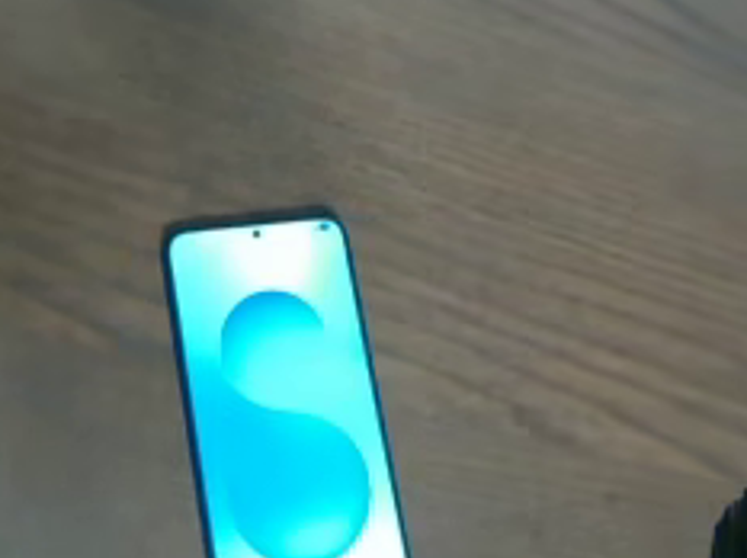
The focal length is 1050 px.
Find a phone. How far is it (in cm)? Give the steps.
Pixel: (302, 524)
Edge pixels: (190, 448), (378, 412)
Apparent size = √((378 − 190)² + (448 − 412)²) = 191 px
Physical size ≈ 7.5 cm
Depth = focal length × physical size ÷ apparent size = 1050 × 7.5 ÷ 191 = 41.2 cm
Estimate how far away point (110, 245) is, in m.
0.399
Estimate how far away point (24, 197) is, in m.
0.396
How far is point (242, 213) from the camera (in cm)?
41.9
